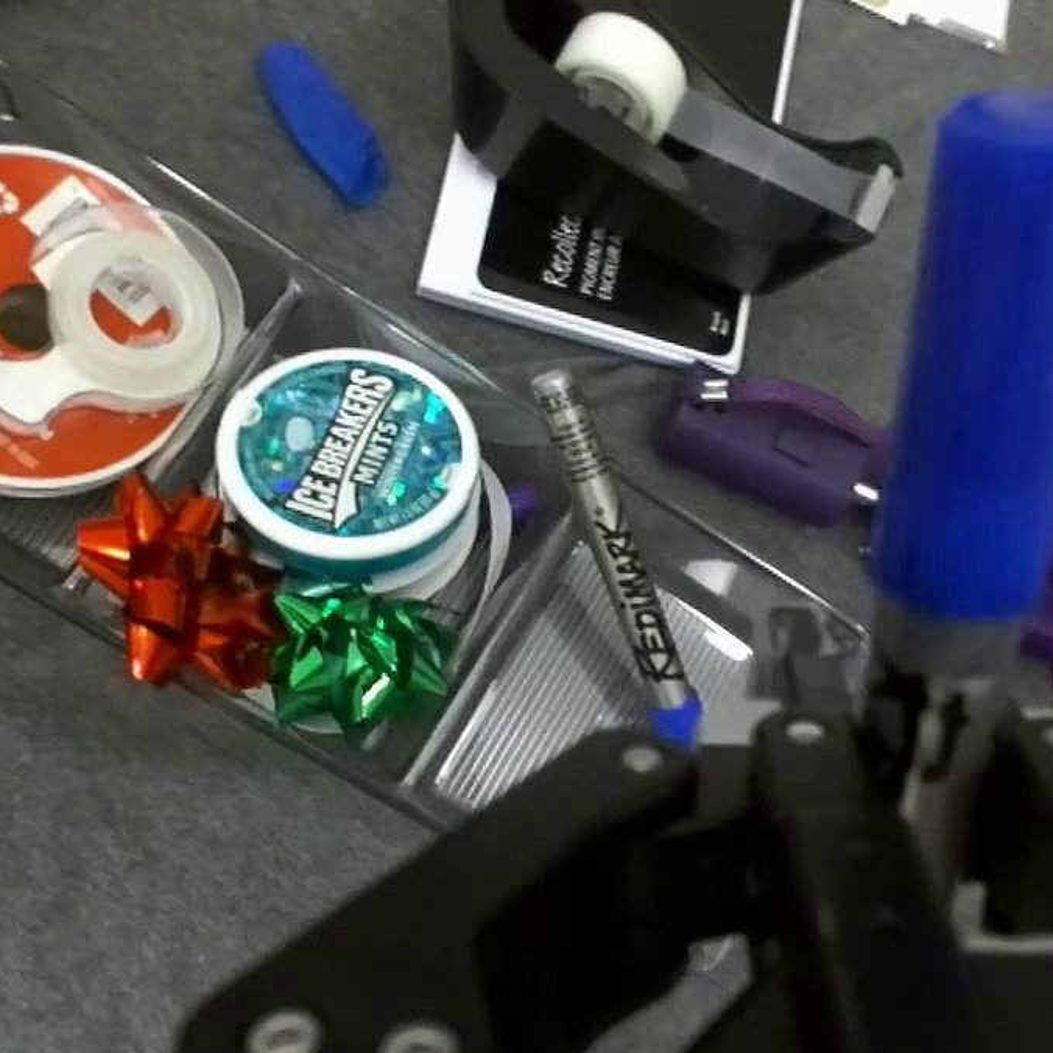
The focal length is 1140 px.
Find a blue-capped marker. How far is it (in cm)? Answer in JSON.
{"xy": [1041, 153], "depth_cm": 10.3}
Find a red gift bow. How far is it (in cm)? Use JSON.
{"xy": [190, 586], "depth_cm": 31.4}
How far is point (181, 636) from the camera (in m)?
0.31
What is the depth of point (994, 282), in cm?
11.0
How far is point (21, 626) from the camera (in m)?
0.36
